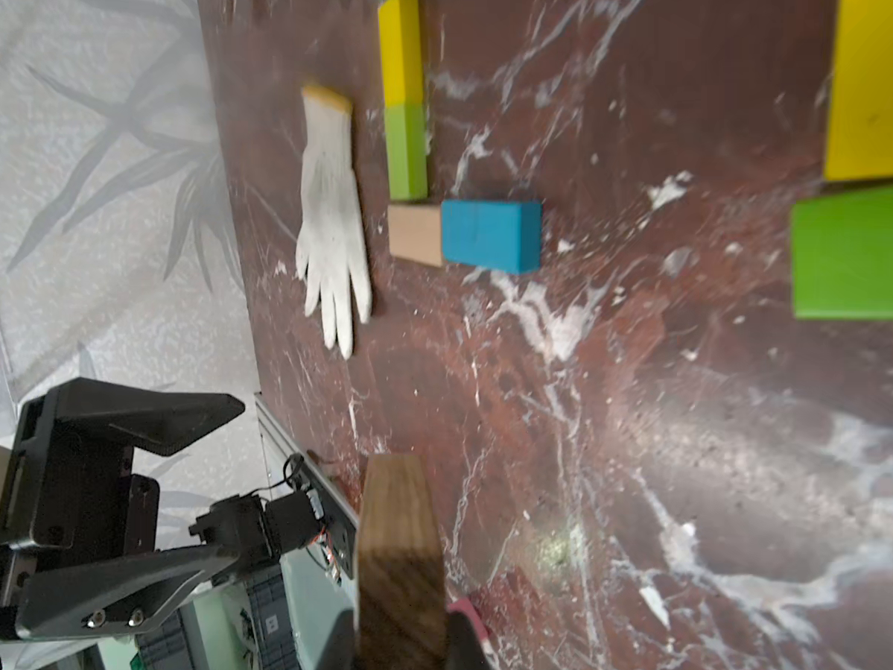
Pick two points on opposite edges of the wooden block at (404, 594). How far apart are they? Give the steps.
Physical size ≈ 1.4 cm
Edges: (359, 594), (444, 594)
Size in the image = 444 − 359 = 85 px
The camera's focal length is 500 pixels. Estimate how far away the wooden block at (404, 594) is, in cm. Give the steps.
Depth = focal length × physical size ÷ size in the image = 500 × 1.4 ÷ 85 = 8.2 cm
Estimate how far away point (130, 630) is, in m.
0.229
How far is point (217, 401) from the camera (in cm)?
24.1
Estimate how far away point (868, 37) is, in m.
0.115
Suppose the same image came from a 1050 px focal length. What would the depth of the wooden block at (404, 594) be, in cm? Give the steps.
Depth = focal length × physical size ÷ size in the image = 1050 × 1.4 ÷ 85 = 17.3 cm
